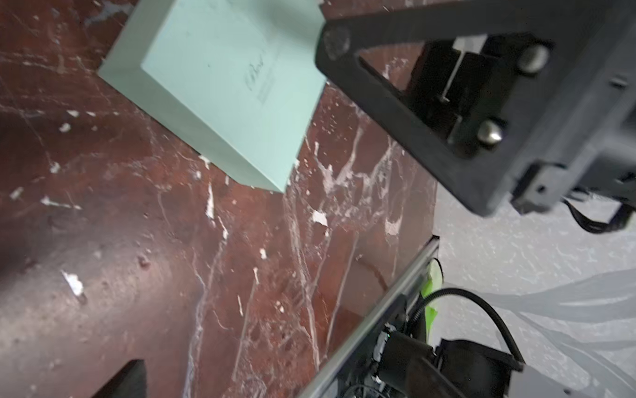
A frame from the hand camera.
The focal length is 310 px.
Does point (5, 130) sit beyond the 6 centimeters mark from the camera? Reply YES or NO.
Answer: YES
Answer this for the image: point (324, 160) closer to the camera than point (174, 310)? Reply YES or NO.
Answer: NO
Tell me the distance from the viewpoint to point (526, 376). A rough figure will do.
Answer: 35 centimeters
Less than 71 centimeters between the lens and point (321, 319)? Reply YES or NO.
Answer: YES
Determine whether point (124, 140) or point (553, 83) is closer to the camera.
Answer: point (553, 83)
